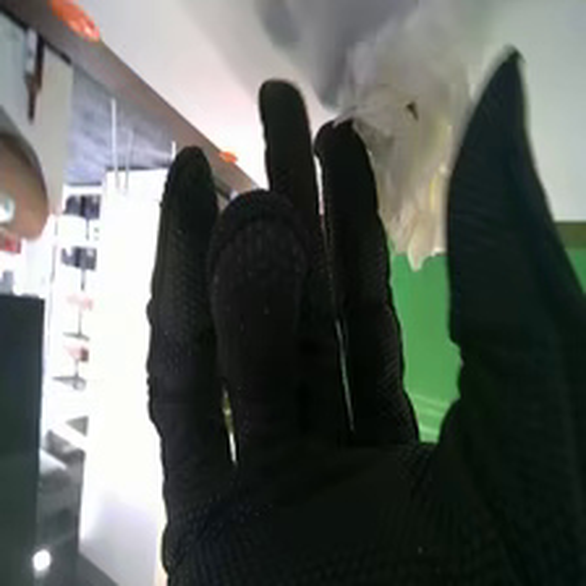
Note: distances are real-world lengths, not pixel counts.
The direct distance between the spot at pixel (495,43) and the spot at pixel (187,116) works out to 0.157 m.
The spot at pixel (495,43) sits 0.108 m from the camera.
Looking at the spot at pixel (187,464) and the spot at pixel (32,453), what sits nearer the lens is the spot at pixel (187,464).
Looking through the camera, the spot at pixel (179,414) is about 0.097 m away.
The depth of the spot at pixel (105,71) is 0.153 m.
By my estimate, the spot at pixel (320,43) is 0.122 m from the camera.
